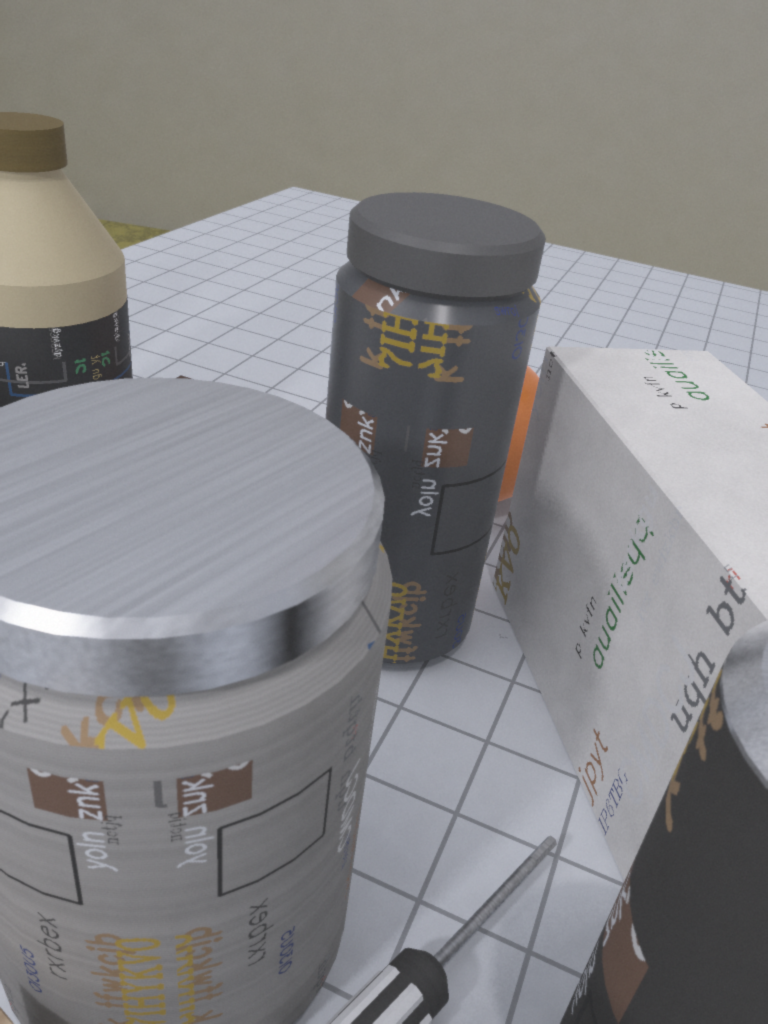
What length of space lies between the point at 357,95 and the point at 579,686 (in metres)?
3.049

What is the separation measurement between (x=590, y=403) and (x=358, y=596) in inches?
5.57

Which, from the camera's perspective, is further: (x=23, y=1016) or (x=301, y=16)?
(x=301, y=16)

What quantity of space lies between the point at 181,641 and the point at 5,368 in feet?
0.731

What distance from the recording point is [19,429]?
150 millimetres

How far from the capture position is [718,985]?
0.120 m

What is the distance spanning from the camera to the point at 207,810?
131 mm

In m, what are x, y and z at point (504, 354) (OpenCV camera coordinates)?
(0.034, -0.044, 0.235)

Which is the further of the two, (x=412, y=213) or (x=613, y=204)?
(x=613, y=204)

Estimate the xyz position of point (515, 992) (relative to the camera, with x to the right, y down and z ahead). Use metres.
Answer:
(0.033, 0.119, 0.209)

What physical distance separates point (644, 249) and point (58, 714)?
322.0 cm

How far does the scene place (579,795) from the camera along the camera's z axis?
0.261 m

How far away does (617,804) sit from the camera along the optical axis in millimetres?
241

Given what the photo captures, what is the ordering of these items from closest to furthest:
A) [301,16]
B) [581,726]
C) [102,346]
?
[581,726], [102,346], [301,16]

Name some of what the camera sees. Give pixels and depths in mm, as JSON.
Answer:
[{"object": "jar", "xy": [433, 390], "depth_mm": 234}]

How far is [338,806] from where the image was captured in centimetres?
15.9

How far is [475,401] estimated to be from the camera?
239 mm

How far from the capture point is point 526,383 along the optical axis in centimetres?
36.0
